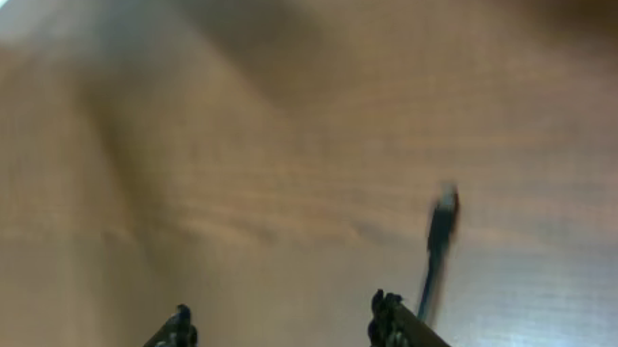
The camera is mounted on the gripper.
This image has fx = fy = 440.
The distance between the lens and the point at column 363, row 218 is 10.3 in.
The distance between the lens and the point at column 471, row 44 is 8.9 in.
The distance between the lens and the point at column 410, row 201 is 9.6 in.
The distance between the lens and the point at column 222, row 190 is 13.2 in.
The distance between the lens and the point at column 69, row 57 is 19.4 in.
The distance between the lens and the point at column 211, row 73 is 13.5 in.
